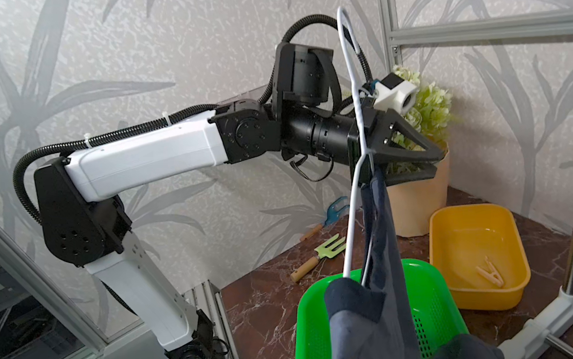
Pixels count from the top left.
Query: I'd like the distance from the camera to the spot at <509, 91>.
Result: Around 63.3 centimetres
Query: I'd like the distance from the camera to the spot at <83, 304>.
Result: Around 78.8 centimetres
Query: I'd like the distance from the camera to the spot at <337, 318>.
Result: Around 13.2 centimetres
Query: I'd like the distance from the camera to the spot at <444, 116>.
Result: Around 64.5 centimetres
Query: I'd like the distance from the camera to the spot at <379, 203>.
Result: Around 32.9 centimetres
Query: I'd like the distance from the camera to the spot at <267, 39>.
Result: Around 78.4 centimetres
